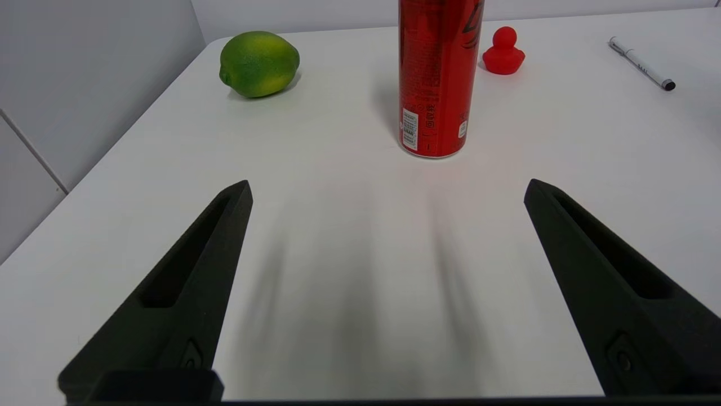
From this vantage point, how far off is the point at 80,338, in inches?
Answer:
~8 inches
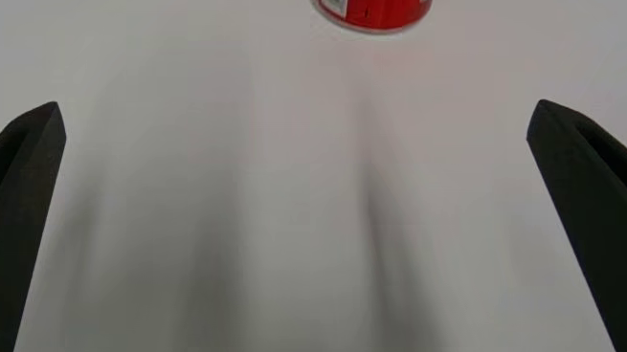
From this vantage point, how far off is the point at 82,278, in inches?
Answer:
~8 inches
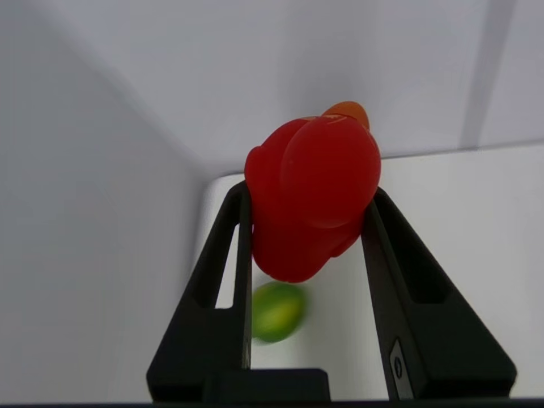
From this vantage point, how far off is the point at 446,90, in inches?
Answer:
~15 inches
